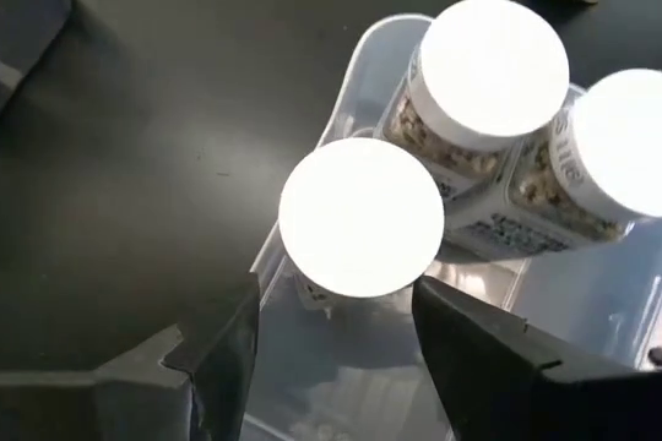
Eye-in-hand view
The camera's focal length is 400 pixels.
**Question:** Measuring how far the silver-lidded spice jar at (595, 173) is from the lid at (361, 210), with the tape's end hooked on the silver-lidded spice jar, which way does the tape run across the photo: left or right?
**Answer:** Left.

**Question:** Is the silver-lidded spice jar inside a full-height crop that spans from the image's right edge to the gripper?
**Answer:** Yes.

